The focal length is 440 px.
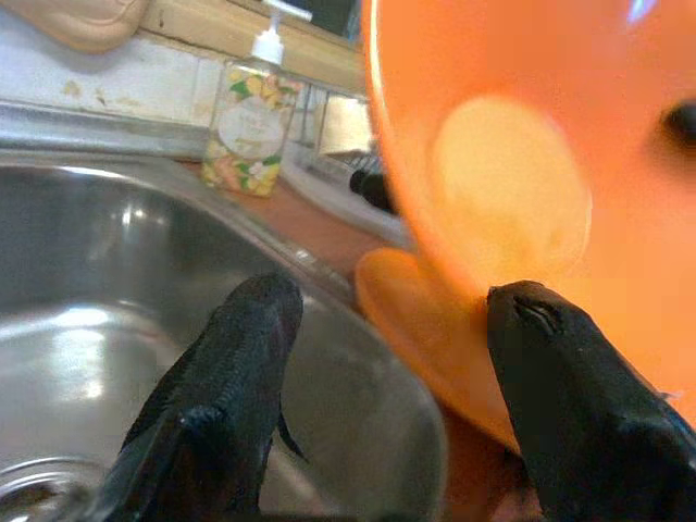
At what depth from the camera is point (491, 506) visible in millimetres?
195

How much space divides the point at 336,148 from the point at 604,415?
526 mm

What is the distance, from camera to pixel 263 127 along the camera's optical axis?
1.380 feet

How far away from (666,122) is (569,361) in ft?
0.47

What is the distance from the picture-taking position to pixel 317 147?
22.35 inches

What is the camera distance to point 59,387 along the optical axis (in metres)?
0.35

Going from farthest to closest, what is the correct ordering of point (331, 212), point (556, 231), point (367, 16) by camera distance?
point (331, 212) → point (556, 231) → point (367, 16)

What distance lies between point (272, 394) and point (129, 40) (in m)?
0.46

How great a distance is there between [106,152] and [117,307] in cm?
14.4

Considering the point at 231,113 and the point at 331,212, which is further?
the point at 331,212

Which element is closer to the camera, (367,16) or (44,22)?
(367,16)

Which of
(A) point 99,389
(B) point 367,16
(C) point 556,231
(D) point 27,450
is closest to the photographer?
(B) point 367,16

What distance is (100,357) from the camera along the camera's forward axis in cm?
38.2

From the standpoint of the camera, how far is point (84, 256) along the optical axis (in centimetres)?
37.6

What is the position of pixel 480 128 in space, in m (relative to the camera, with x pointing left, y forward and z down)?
(-0.042, 0.145, -0.045)

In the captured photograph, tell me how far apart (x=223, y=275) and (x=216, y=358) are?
0.32 meters

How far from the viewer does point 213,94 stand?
49.9 cm

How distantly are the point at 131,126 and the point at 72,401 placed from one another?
0.26 m

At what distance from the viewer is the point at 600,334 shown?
73mm

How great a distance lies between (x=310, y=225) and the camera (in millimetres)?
436

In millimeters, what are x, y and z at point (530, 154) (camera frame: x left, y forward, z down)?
(-62, 154, -38)

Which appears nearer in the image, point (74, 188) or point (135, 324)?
point (74, 188)

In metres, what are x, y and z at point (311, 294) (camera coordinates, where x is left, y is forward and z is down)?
(0.030, 0.320, 0.022)
